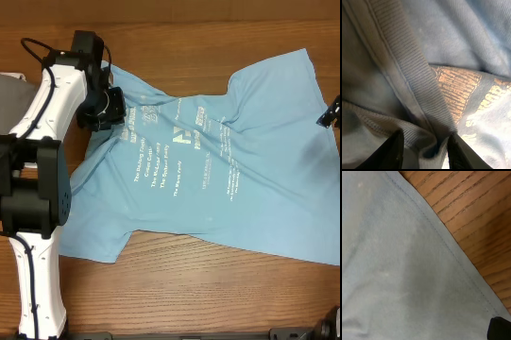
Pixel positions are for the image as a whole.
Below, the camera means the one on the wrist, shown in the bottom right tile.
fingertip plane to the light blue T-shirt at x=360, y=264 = 107 millimeters.
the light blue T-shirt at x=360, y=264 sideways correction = 59 millimeters to the left.
